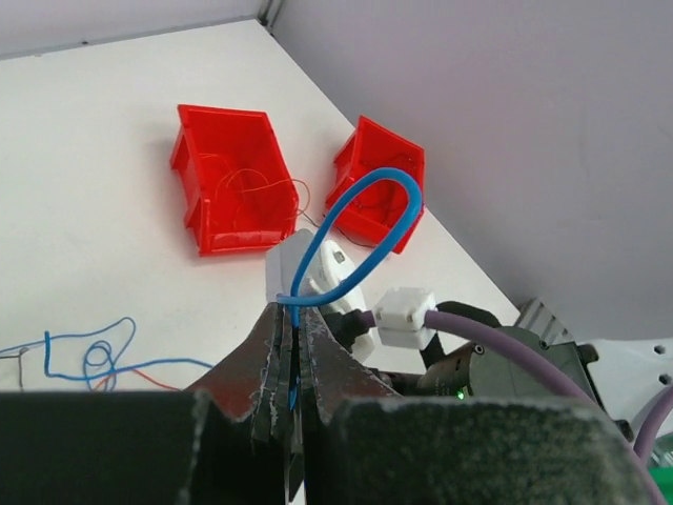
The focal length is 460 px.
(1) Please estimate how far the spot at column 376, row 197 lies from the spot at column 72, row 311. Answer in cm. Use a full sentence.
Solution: The vector from the spot at column 376, row 197 to the spot at column 72, row 311 has a length of 46.9 cm.
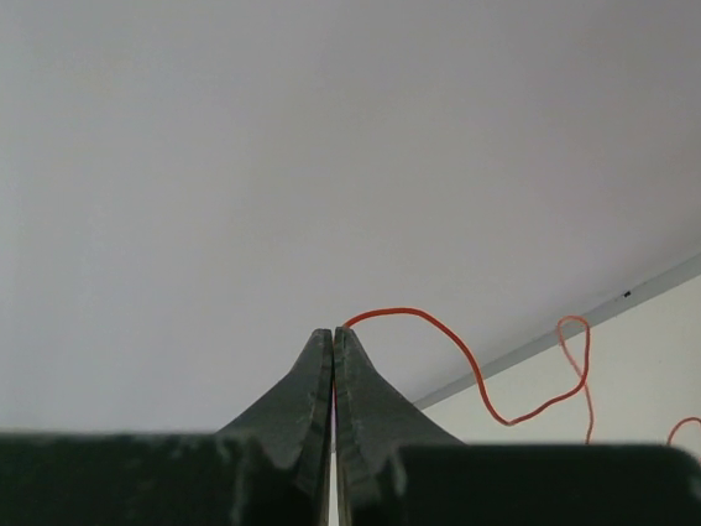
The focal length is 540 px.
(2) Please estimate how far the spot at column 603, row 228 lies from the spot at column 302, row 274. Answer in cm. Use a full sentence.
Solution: The vector from the spot at column 603, row 228 to the spot at column 302, row 274 has a length of 28.0 cm.
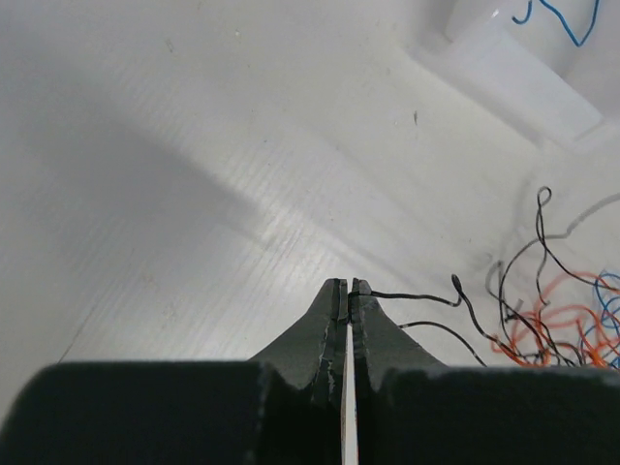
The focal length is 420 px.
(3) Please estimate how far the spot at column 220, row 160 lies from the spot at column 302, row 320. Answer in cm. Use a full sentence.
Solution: The vector from the spot at column 220, row 160 to the spot at column 302, row 320 has a length of 12.4 cm.
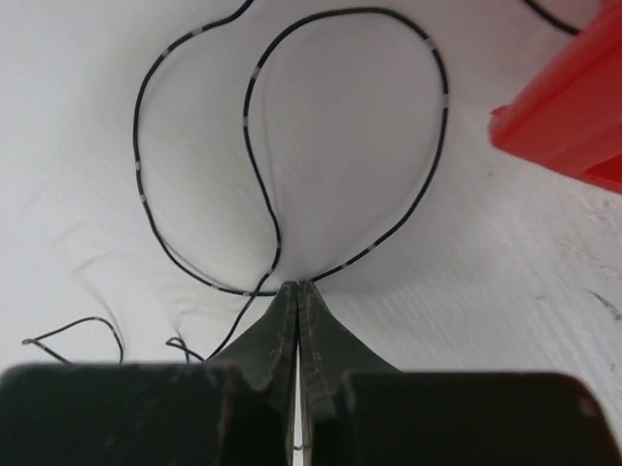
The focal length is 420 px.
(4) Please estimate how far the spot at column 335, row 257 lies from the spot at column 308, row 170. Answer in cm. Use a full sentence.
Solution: The vector from the spot at column 335, row 257 to the spot at column 308, row 170 has a length of 3.3 cm.
